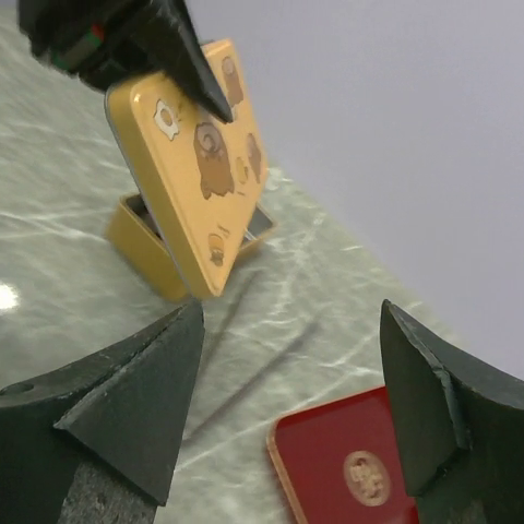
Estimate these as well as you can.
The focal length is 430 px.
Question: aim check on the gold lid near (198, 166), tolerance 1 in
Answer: No

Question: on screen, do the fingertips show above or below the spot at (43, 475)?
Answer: Above

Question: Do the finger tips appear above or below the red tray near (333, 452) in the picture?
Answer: Above

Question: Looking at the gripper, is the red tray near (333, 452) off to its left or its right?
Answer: right

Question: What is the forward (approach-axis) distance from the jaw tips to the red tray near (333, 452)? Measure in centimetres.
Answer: 5.3

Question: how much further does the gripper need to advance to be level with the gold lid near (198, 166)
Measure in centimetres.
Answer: 11.3

